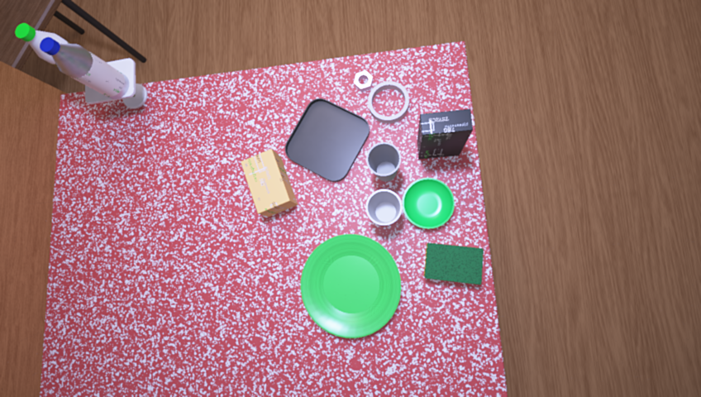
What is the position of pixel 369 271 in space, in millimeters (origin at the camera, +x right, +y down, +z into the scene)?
(42, 158, 811)

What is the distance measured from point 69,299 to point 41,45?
574 mm

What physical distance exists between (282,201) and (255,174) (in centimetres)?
8.7

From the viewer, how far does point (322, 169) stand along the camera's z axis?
0.862m

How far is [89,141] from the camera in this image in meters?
0.963

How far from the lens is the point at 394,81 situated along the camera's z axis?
0.874 metres

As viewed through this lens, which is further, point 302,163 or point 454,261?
point 302,163

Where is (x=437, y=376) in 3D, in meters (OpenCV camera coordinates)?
(0.177, 0.362, 0.764)

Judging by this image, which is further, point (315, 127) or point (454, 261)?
point (315, 127)

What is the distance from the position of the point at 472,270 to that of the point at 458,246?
2.18 inches

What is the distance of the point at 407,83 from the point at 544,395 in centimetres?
116.8

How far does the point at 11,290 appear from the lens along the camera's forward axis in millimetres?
832

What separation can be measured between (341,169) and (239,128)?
27.6 cm

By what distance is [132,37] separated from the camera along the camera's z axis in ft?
5.777

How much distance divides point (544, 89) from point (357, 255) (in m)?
1.117

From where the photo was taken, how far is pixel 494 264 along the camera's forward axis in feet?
4.543

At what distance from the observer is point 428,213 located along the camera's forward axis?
2.666ft

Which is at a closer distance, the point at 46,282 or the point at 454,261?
the point at 454,261

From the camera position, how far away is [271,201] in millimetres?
801

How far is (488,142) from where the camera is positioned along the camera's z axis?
1456 mm

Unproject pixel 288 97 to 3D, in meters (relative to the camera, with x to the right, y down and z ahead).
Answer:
(-0.150, -0.244, 0.905)
